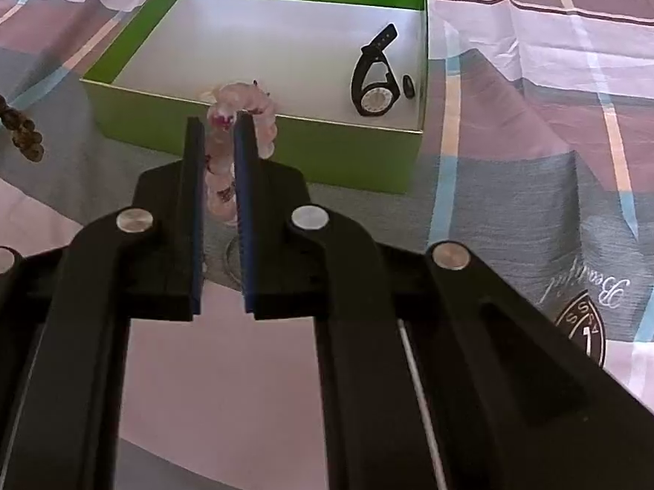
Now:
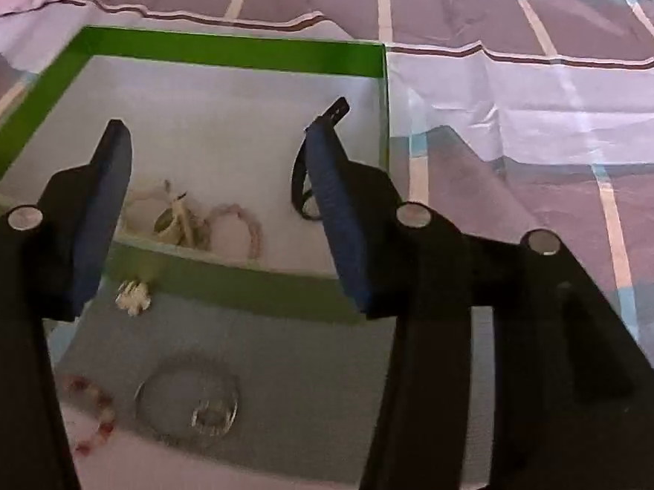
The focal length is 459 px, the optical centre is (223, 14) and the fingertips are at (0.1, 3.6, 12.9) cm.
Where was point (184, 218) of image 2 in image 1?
[269, 108]
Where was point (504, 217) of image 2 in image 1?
[522, 119]
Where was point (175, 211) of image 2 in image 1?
[261, 101]
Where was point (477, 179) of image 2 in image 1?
[500, 90]
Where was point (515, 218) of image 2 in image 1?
[530, 123]
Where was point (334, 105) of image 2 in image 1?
[385, 30]
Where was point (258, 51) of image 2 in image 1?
out of view
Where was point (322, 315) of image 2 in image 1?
[372, 185]
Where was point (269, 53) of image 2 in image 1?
out of view
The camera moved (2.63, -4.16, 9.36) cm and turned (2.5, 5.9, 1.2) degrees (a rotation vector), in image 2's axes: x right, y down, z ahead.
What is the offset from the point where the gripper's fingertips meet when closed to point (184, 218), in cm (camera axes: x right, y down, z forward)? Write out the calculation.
In image 1: (269, 108)
Lens distortion: too large to triangulate
Depth ≈ 29.4 cm
Right of the camera ≈ -2.6 cm
Down from the camera ≈ 14.1 cm
Offset = (right, down, depth) − fingertips = (-2.6, 14.1, 29.4) − (0.1, 3.6, 12.9) = (-2.7, 10.5, 16.5) cm
Would closing now pinch that exact spot? no
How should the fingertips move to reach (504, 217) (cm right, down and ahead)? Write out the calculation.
In image 1: (522, 119)
Lens distortion: too large to triangulate
Depth ≈ 25.2 cm
Right of the camera ≈ 19.6 cm
Down from the camera ≈ 14.1 cm
Offset = (right, down, depth) − fingertips = (19.6, 14.1, 25.2) − (0.1, 3.6, 12.9) = (19.5, 10.5, 12.3) cm
Would closing now pinch that exact spot? no
